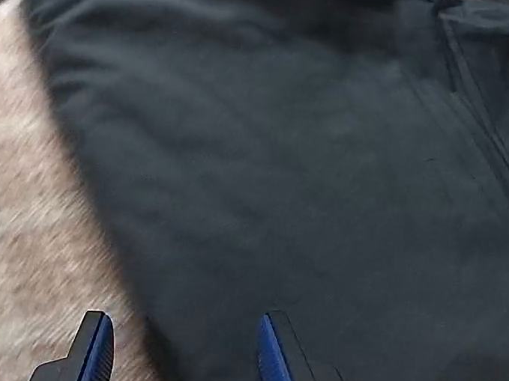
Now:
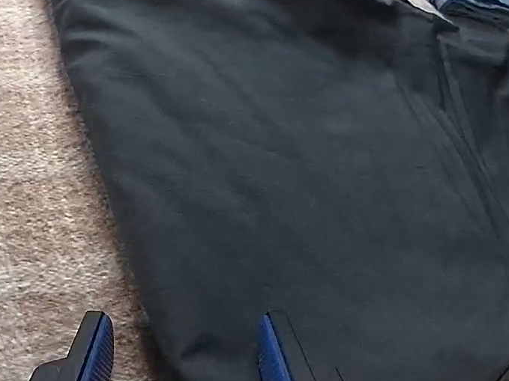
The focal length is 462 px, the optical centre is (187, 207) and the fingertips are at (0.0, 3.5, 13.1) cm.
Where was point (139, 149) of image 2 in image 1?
[132, 186]
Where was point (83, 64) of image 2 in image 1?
[70, 107]
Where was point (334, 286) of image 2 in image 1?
[340, 295]
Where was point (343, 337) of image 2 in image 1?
[353, 346]
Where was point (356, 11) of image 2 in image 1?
[349, 3]
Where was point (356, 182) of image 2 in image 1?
[360, 185]
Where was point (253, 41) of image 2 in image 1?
[243, 53]
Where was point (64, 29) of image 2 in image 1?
[49, 72]
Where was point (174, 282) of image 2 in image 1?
[177, 316]
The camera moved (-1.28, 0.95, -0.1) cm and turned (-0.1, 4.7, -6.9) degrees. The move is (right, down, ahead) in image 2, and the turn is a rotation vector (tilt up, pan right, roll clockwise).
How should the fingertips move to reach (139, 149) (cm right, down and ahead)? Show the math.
Same point in image 1: (132, 186)
Lens distortion: small
Corrected for the turn = (132, 186) rotated by (0.1, -4.7, 6.9) degrees = (96, 176)
Disparity in x = 96 − 139 = -43 px
Pixels from centre = 96 − 187 = -91 px
Depth = (focal length × move right − pixels from centre × move ahead) ÷ disparity = (462 × (-1.28) − (-91) × (-0.1)) ÷ (-43) = (-591.36 − 9.1) ÷ (-43) = -600.46 ÷ (-43) = 14.0 cm
Right of the camera = (x − centre x) × depth ÷ focal length = (139 − 187) × 14.0 ÷ 462 = -1.5 cm
Down from the camera = (y − centre y) × depth ÷ focal length = (149 − 207) × 14.0 ÷ 462 = -1.8 cm
From the fingertips = (right, down, depth) − fingertips = (-1.5, -1.8, 14.0) − (0.0, 3.5, 13.1) = (-1.5, -5.3, 0.9) cm
Between the fingers? no
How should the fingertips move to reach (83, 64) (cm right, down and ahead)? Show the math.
Same point in image 1: (70, 107)
Lens distortion: small
Corrected for the turn = (70, 107) rotated by (0.1, -4.7, 6.9) degrees = (42, 88)
Disparity in x = 42 − 83 = -41 px
Pixels from centre = 42 − 187 = -145 px
Depth = (focal length × move right − pixels from centre × move ahead) ÷ disparity = (462 × (-1.28) − (-145) × (-0.1)) ÷ (-41) = (-591.36 − 14.5) ÷ (-41) = -605.86 ÷ (-41) = 14.8 cm
Right of the camera ≈ -3.5 cm
Down from the camera ≈ -4.8 cm
From the fingertips = (right, down, depth) − fingertips = (-3.5, -4.8, 14.8) − (0.0, 3.5, 13.1) = (-3.5, -8.3, 1.7) cm
Between the fingers? no
